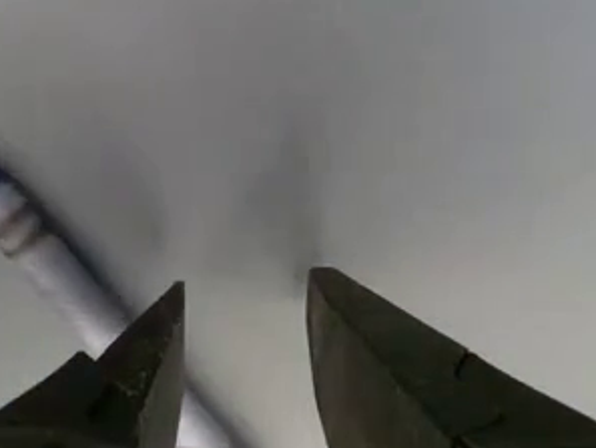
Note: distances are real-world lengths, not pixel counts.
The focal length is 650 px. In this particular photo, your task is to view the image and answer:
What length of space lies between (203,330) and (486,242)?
0.169 ft

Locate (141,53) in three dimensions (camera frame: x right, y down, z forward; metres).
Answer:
(-0.023, -0.026, 0.094)

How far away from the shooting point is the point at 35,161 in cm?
10.0

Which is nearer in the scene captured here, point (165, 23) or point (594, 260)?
point (165, 23)

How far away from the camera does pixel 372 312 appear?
0.299ft

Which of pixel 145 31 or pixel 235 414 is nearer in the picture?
pixel 145 31

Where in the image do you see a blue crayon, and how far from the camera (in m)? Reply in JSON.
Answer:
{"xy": [25, 230], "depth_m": 0.104}

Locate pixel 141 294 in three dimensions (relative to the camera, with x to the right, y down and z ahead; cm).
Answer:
(-2.8, 1.3, 11.5)

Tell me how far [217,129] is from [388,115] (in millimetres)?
27

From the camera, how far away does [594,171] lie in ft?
0.375

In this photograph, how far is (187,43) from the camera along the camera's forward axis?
95 mm

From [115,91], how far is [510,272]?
0.075 metres

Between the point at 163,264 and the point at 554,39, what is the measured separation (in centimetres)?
7.0

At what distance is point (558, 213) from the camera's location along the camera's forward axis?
0.117 m

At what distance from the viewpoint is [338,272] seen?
10.7cm

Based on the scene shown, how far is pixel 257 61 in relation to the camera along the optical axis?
0.320 feet

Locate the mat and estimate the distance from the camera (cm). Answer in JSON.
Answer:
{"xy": [486, 59], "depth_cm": 10.2}

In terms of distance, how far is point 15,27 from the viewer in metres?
0.089
